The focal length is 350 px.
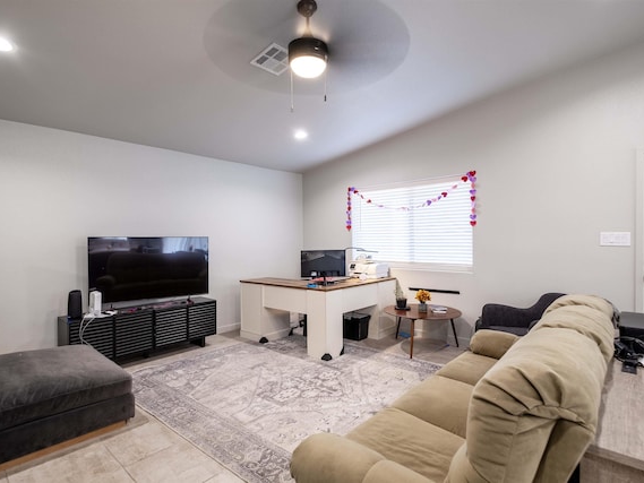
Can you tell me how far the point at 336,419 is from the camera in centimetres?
261

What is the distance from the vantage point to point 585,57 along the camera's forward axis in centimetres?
340

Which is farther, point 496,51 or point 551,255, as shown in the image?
point 551,255

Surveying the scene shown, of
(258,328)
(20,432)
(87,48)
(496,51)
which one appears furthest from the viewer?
(258,328)

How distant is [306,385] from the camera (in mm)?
3188

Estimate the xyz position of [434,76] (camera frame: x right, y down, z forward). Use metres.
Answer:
(1.08, -1.59, 3.36)

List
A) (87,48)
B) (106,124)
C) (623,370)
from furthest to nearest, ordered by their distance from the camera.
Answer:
(106,124), (87,48), (623,370)

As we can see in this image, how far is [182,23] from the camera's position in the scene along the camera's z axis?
7.74 feet

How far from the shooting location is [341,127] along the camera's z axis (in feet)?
14.2

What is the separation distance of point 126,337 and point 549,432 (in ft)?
12.7

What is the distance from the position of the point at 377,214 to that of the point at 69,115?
3831 mm

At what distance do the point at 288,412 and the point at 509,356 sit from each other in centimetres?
204

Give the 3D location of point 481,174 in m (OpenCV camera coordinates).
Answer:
(1.90, -0.80, 4.18)

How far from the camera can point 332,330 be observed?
12.7 feet

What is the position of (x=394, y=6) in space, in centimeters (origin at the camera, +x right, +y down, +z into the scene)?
(50, -161, 239)

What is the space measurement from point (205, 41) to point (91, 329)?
9.42 ft

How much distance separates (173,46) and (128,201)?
2183mm

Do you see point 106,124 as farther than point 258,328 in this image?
No

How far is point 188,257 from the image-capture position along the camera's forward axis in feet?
14.2

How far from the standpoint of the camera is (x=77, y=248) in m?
3.76

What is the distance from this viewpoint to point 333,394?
3.00m

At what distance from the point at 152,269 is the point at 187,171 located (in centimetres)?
142
